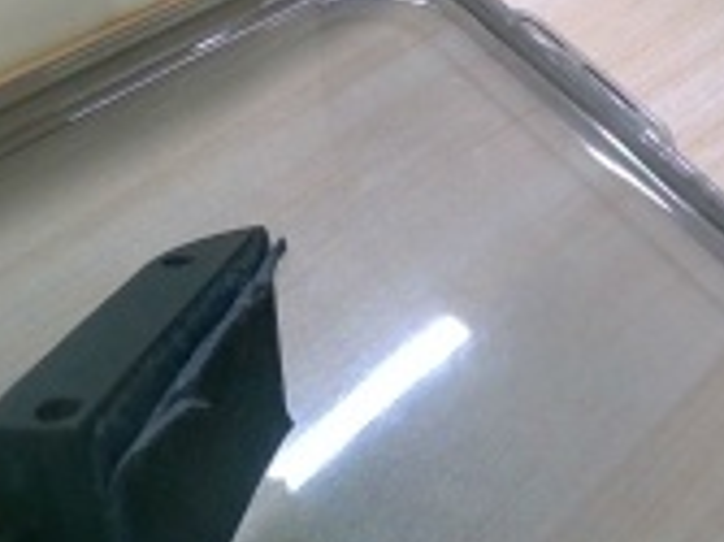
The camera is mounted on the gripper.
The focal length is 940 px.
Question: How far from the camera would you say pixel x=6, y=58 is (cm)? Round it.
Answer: 16 cm

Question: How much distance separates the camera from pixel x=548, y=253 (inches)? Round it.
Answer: 6 in

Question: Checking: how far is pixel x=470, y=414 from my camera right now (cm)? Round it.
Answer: 15 cm

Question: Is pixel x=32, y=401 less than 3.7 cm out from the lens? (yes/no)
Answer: No

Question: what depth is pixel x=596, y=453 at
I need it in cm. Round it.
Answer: 14 cm

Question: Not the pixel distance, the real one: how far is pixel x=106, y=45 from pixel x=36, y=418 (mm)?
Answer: 115 mm

